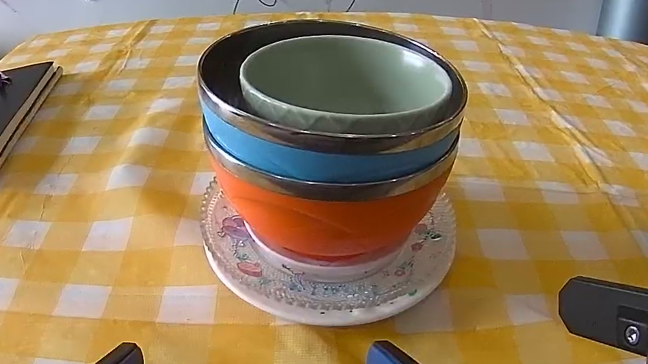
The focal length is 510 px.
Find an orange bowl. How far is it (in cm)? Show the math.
Pixel: (321, 229)
Edge pixels: (233, 207), (431, 205)
Span in pixels = sqrt((431 - 233)^2 + (207 - 205)^2) = 198 px
Physical span ≈ 8.9 cm
Distance = focal length * physical span / span in pixels = 510 * 8.9 / 198 = 22.9 cm
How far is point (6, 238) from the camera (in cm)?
30.8
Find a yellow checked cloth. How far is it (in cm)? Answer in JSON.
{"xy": [599, 150], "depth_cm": 35.0}
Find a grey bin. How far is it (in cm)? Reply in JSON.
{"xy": [636, 1], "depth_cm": 113.2}
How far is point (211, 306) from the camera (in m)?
0.257
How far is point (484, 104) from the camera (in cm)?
40.8
